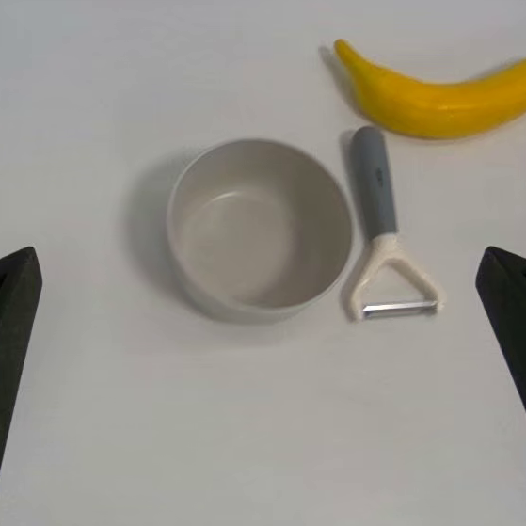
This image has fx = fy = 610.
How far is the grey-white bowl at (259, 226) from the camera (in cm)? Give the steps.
Physical size ~ 11.6 cm
Edge pixels: (229, 142), (287, 315)
Apparent size = sqrt((287 - 229)**2 + (315 - 142)**2) = 182 px
Distance = focal length * physical size / apparent size = 610 * 11.6 / 182 = 38.9 cm
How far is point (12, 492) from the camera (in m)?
0.35
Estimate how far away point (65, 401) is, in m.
0.37
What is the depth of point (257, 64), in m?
0.47
